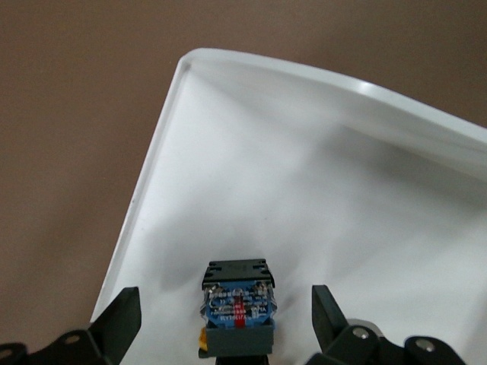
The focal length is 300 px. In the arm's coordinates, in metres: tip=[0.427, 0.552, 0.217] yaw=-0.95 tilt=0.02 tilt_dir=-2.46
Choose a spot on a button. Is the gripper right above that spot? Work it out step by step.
Button: at (237, 307)
Going straight down, the gripper lands at: (225, 290)
Gap right in the picture ≈ 0.007 m
Gap up in the picture ≈ -0.001 m
Picture right, in the arm's axes = (cos(yaw), sin(yaw)) = (cos(-0.95), sin(-0.95)) = (0.582, -0.813)
Picture up, in the arm's axes = (-sin(yaw), cos(yaw)) = (0.813, 0.582)
Move = gap right · picture right + gap up · picture up = 0.007 · (0.582, -0.813) + (-0.001) · (0.813, 0.582) = (0.003, -0.006) m
New position = tip + move = (0.427, 0.552) + (0.003, -0.006) = (0.430, 0.546) m
Distance to move = √(0.003² + (-0.006)²) = 0.007 m
Lined up (within 0.02 m)? 0.007 < 0.02, so yes
